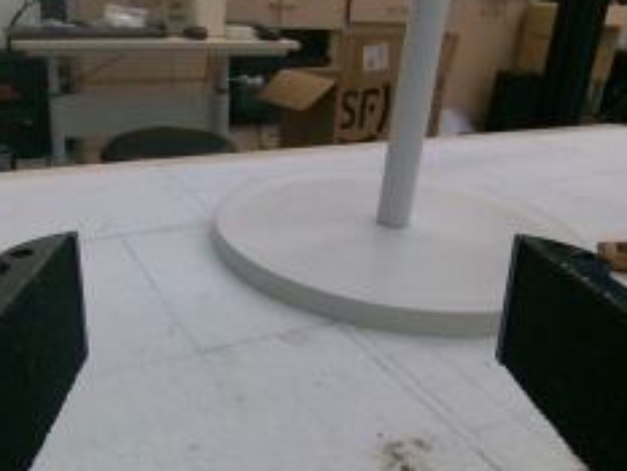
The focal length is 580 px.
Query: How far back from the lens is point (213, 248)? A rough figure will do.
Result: 32 cm
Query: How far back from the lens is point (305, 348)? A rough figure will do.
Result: 24 cm
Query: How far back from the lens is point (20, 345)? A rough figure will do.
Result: 7 cm
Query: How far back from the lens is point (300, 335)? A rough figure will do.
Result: 25 cm
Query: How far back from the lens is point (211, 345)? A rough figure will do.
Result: 23 cm
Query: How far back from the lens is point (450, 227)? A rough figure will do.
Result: 35 cm
